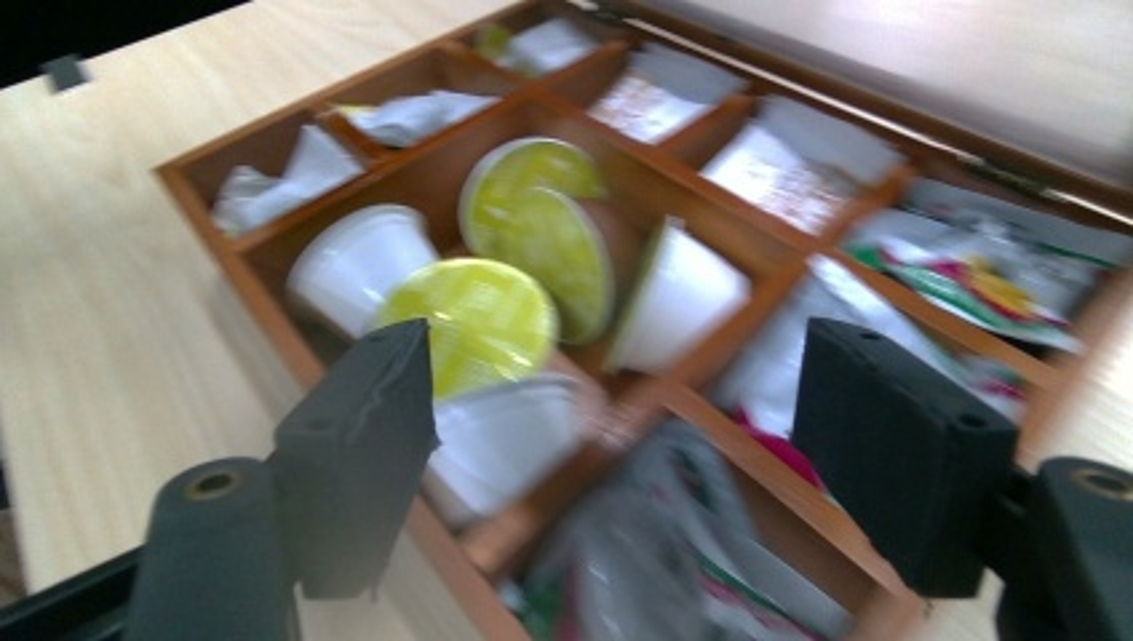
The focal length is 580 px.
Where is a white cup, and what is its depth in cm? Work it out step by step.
Position in the image: (372, 247)
Edge pixels: (314, 312), (414, 211)
Size in pixels = sqrt((414 - 314)**2 + (312 - 211)**2) = 142 px
Actual size ~ 4.7 cm
Distance from the camera = focal length * actual size / size in pixels = 580 * 4.7 / 142 = 19.2 cm
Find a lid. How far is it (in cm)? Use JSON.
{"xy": [949, 84], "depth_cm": 17.8}
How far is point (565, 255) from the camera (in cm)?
18.4
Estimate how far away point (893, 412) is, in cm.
7.4
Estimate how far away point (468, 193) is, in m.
0.204
